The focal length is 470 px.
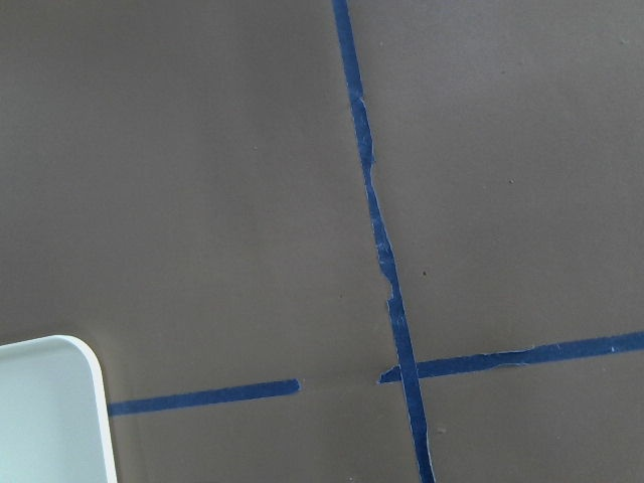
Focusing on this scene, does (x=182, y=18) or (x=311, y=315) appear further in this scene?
(x=182, y=18)

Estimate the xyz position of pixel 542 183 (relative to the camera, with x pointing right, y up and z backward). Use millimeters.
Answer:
(129, 33, -273)

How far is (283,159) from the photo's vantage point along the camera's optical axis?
318 millimetres

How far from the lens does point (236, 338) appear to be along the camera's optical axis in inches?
12.63

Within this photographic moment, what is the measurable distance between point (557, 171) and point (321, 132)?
0.483 ft

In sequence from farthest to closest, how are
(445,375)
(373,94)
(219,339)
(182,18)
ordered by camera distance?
(182,18)
(219,339)
(373,94)
(445,375)

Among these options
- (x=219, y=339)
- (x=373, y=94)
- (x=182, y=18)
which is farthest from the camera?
(x=182, y=18)

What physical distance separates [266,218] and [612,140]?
0.215 meters

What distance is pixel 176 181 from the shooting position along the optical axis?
0.339 m

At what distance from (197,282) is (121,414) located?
0.377 ft

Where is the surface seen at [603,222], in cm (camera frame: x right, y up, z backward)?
(15.9, 1.0, -26.3)

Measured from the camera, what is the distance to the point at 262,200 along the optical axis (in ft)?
1.052

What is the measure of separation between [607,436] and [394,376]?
120mm

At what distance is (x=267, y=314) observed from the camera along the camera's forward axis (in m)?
0.316

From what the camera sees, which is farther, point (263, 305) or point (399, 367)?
point (263, 305)

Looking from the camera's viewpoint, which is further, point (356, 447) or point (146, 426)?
point (146, 426)

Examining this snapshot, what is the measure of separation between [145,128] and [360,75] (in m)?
0.165

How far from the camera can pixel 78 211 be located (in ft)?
1.186

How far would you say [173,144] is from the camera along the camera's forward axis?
34.2 cm

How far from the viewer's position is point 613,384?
0.258 metres

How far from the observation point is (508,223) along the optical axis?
0.908 feet

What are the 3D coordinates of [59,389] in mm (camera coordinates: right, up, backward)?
(-201, -114, -354)

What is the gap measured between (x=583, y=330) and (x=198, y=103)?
0.291m
